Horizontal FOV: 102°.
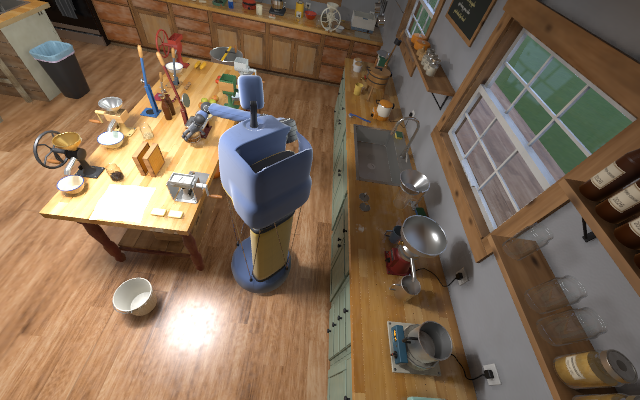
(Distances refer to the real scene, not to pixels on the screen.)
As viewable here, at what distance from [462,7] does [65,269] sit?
3.894 metres

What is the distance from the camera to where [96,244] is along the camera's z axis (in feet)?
7.948

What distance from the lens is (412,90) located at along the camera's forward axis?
9.151 feet

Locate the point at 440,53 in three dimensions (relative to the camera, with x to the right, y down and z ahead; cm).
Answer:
(105.5, -128.3, 228.4)

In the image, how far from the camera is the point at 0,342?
6.174 ft

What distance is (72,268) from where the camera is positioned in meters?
2.263

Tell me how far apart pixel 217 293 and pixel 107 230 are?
127.4 centimetres

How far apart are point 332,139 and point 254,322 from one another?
2735 millimetres

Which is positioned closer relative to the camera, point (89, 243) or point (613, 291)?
point (613, 291)

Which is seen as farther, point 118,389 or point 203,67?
point 203,67

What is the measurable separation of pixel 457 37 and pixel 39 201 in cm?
410.8

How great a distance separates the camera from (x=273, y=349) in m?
2.136

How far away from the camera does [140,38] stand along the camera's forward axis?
175.68 inches

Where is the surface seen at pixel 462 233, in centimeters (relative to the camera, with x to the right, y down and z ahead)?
(90.3, 21.2, 165.3)

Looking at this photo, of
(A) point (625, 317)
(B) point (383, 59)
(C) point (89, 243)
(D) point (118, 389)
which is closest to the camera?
(A) point (625, 317)

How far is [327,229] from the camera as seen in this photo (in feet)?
9.673

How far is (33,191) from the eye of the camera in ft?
8.678

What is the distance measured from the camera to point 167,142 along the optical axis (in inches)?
86.34

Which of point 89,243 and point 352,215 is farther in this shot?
point 89,243

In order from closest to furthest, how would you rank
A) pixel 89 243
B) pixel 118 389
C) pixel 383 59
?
pixel 118 389
pixel 89 243
pixel 383 59

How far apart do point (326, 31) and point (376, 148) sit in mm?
2613

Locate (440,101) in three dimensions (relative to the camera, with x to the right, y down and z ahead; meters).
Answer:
(1.000, -0.818, 2.165)

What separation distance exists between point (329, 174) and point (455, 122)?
1782 mm
